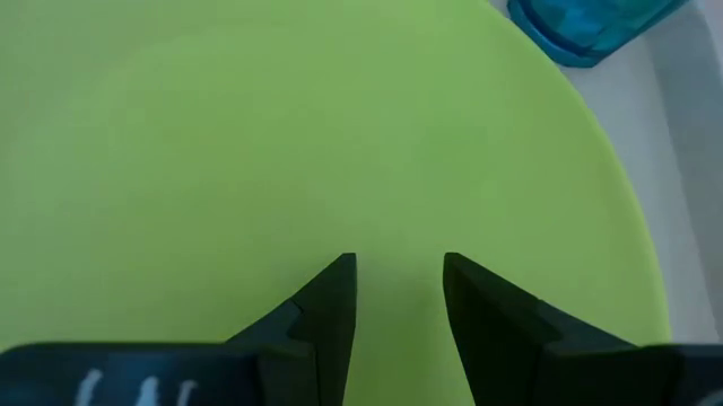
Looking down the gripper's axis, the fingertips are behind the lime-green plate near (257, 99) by 1.6 in.
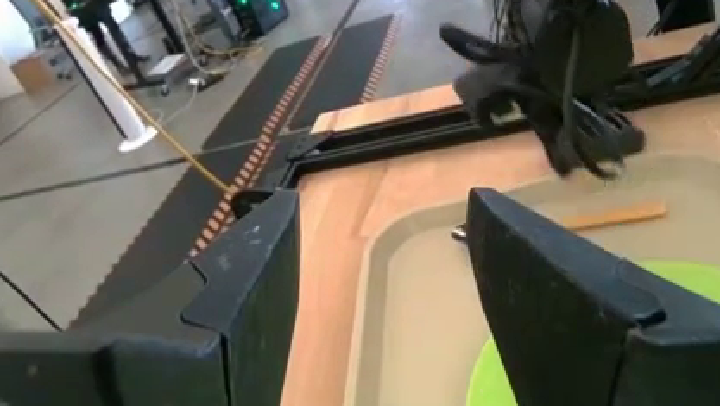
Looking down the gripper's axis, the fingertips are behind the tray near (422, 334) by 11.9 in.
